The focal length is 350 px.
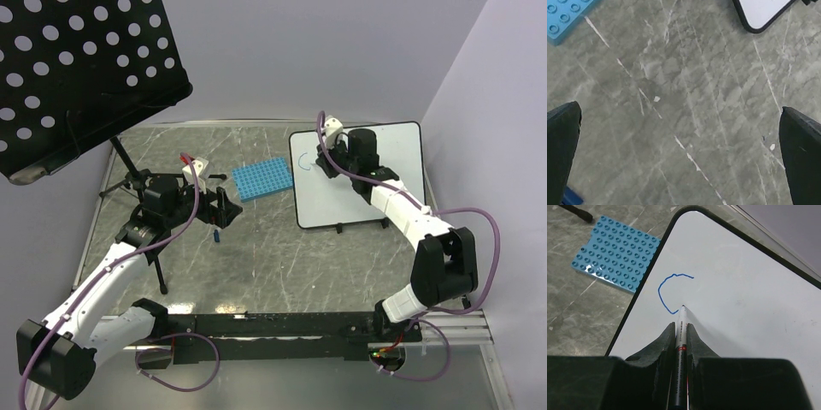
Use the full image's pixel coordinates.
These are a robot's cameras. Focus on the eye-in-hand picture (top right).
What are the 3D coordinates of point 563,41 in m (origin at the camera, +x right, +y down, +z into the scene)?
(-0.126, -0.064, 0.360)

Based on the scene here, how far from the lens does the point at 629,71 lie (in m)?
0.373

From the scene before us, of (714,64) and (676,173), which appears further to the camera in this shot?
(714,64)

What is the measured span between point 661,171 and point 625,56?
127 mm

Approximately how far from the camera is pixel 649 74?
0.378 metres

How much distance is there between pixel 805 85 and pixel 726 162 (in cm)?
14.5

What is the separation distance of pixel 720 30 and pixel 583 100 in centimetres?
17.9

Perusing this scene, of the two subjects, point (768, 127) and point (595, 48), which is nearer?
point (595, 48)

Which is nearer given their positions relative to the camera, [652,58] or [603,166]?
[603,166]

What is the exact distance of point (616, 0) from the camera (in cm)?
38.7

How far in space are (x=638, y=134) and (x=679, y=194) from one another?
0.239 feet

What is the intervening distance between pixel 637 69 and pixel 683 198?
142 millimetres

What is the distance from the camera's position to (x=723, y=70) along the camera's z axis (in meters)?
0.404

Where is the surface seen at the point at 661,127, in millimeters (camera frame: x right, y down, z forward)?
(-23, 26, 368)

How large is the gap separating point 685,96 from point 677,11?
10.3cm

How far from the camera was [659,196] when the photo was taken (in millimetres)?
352

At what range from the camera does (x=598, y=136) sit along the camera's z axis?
13.73 inches

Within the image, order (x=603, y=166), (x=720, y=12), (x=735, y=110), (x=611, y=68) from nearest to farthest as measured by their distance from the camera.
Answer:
(x=603, y=166) → (x=611, y=68) → (x=735, y=110) → (x=720, y=12)

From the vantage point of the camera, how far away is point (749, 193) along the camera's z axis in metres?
0.378

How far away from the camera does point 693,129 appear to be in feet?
1.238

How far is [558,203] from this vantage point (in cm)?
13.2

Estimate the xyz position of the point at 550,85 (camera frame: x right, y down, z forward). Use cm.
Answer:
(-13.3, -1.7, 34.7)

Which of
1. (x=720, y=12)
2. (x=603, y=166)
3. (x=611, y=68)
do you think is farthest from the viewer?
(x=720, y=12)
